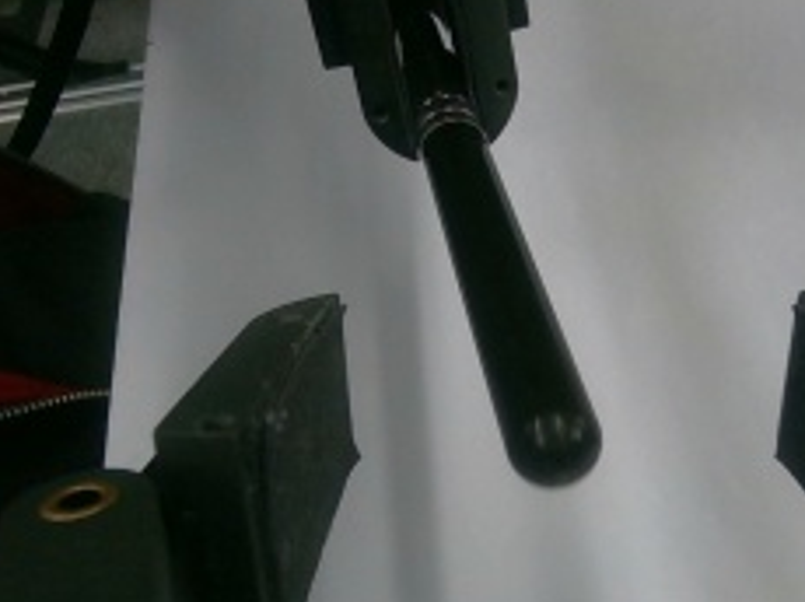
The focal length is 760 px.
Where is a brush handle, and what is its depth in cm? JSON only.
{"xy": [544, 407], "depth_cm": 9.1}
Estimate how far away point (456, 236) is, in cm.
11.9
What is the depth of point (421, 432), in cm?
21.4
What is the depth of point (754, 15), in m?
0.281
